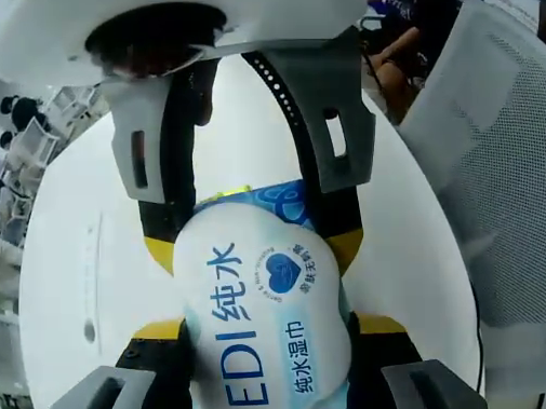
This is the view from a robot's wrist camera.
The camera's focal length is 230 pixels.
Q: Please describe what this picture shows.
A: Black and grey gripper fingers with yellow tips surround a white and blue pack of wet wipes over a white table, with a grey mesh surface on the right and part of a person in the background.
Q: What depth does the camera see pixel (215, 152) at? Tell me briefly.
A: 372 millimetres from the camera.
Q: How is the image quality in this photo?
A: Bright, slightly soft, with wide-angle distortion.
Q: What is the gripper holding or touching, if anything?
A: It appears to be gripping a white and blue pack of wet wipes with Chinese writing on it.
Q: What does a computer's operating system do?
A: It manages the computer's hardware and lets other programs run on it.
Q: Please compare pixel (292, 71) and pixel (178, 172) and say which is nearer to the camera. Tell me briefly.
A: Closer: pixel (292, 71)
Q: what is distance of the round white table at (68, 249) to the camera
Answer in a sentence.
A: The depth is 373 millimetres.
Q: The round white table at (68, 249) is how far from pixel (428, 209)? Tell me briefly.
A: Just about 704 millimetres.
